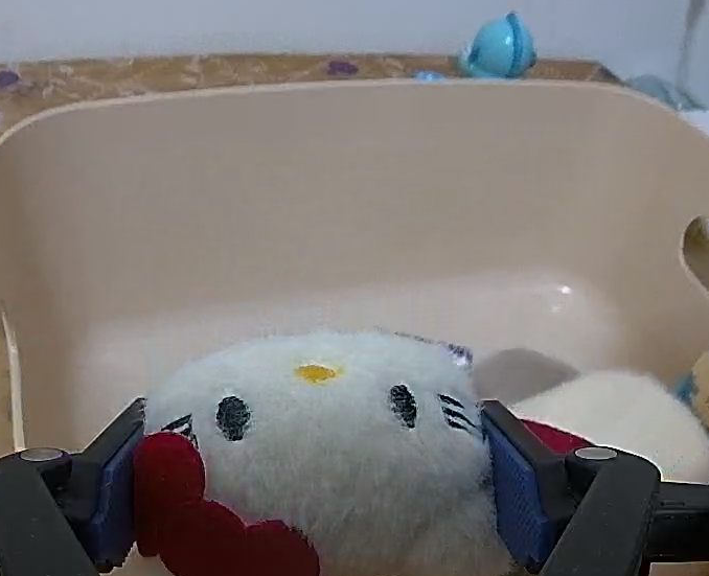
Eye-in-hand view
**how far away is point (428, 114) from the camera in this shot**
318 mm.

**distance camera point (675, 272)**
348 mm.

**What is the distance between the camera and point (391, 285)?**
371 mm.

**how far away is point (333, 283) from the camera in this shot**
360 mm.

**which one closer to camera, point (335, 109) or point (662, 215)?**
Point (335, 109).

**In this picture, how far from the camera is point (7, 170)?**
241 mm.

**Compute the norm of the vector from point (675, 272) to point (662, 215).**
27 mm.

